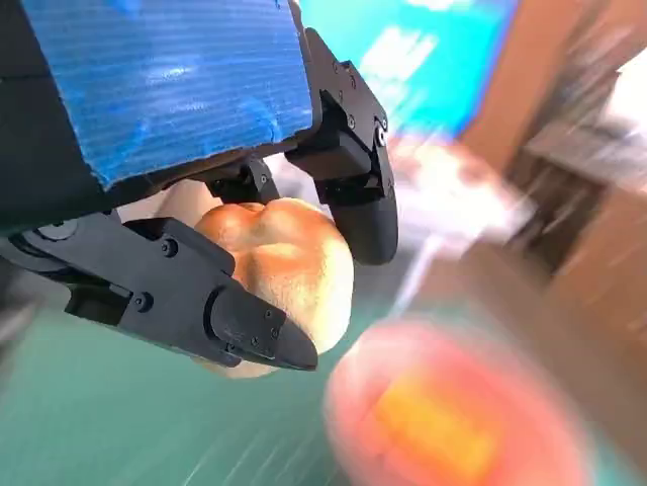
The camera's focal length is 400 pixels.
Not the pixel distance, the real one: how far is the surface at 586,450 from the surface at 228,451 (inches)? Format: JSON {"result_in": 15.2}
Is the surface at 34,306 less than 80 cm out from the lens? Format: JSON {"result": true}
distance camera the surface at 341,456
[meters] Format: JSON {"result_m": 0.343}
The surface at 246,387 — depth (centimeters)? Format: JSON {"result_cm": 38.2}
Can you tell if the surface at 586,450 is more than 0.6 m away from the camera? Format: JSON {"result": false}
